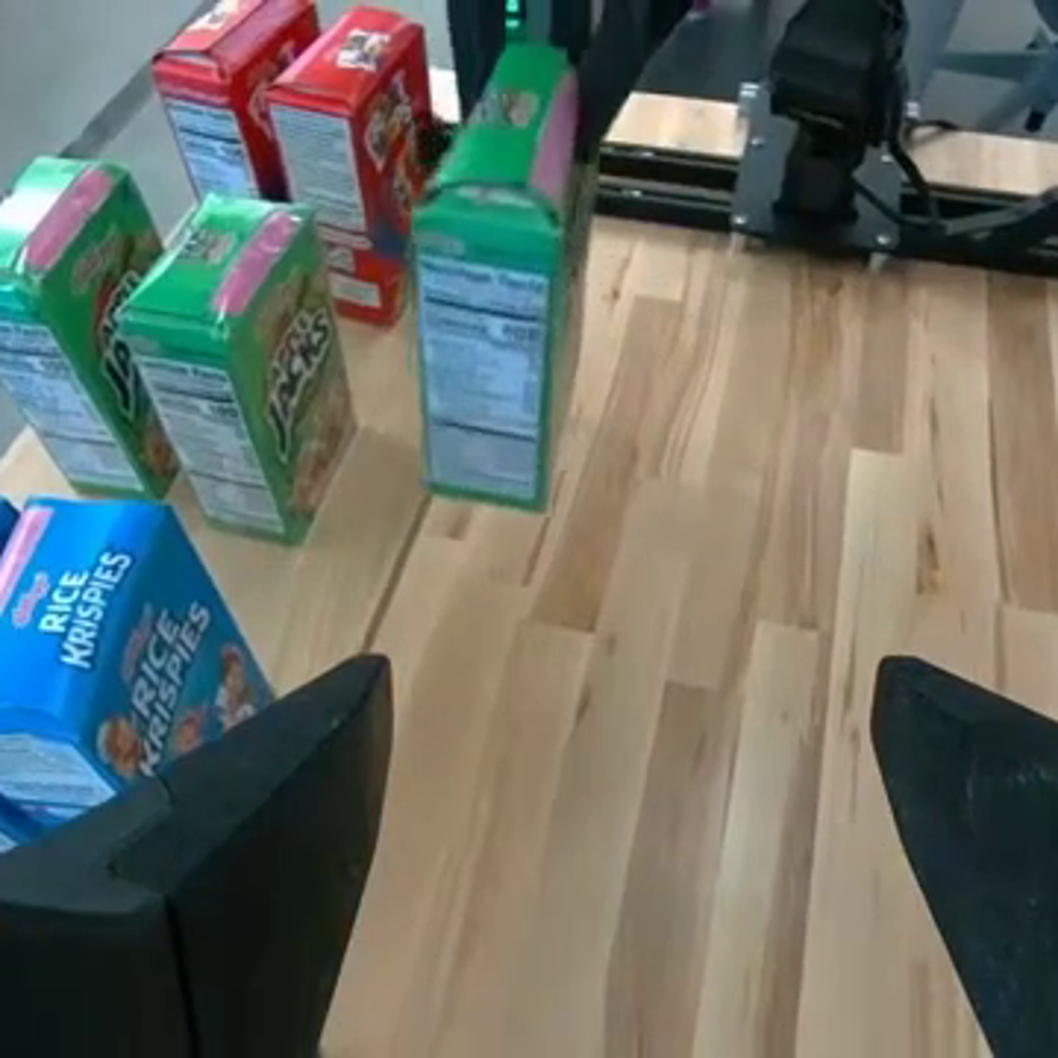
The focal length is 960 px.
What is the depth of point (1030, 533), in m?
0.58
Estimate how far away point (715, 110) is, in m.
0.85
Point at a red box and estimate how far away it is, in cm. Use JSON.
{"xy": [216, 48], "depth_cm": 40.3}
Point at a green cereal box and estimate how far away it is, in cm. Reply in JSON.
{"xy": [45, 265], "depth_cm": 32.7}
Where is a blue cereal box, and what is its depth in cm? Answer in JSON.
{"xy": [104, 677], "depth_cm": 23.8}
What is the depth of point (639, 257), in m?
0.74
